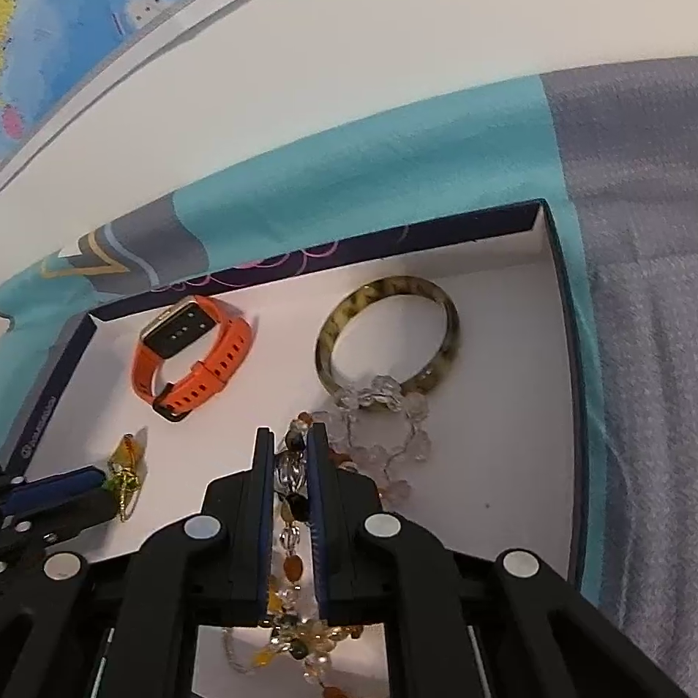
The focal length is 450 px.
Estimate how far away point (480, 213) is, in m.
0.156
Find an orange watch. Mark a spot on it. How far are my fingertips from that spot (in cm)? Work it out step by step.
Where the fingertips would meet: at (289, 454), depth ≈ 12.9 cm
Orange watch: at (191, 318), depth ≈ 24.7 cm
Forward = object depth - fingertip depth = 24.7 - 12.9 = 11.8 cm
Right of the fingertips ≈ -5.4 cm
Down from the fingertips ≈ -4.3 cm
Total distance = √(forward² + right² + down²) = √(11.8² + (-5.4)² + (-4.3)²) = 13.7 cm
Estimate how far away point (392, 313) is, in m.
0.188
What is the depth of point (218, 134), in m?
0.274
